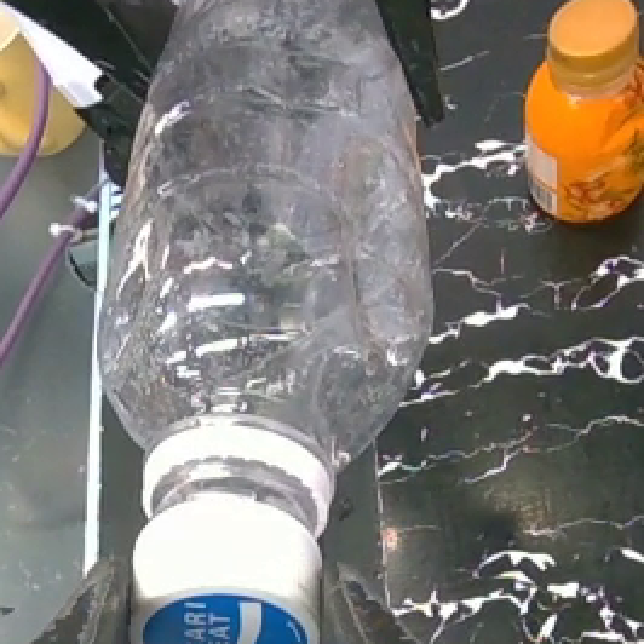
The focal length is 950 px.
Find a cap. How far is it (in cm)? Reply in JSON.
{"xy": [228, 570], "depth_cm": 13.1}
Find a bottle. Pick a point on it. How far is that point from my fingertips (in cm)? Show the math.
Where the fingertips would meet: at (230, 577), depth: about 14.9 cm
Bottle: at (267, 303), depth: about 16.0 cm
Forward = object depth - fingertip depth = 16.0 - 14.9 = 1.1 cm
Right of the fingertips: about 0.6 cm
Down from the fingertips: about -4.5 cm
Total distance = sqrt(forward^2 + right^2 + down^2) = sqrt(1.1^2 + 0.6^2 + (-4.5)^2) = 4.7 cm
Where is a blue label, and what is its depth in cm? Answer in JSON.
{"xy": [219, 642], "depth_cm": 13.6}
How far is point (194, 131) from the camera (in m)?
0.180
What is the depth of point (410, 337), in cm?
17.2
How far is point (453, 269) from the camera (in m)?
0.546
